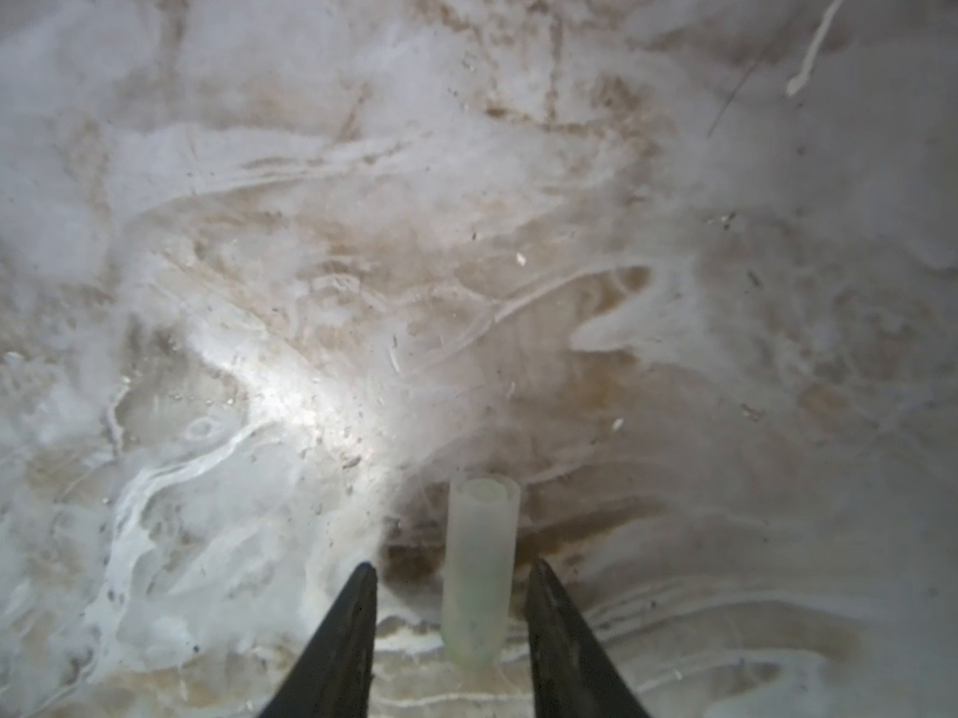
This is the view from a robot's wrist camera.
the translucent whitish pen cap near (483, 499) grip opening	1.6 centimetres
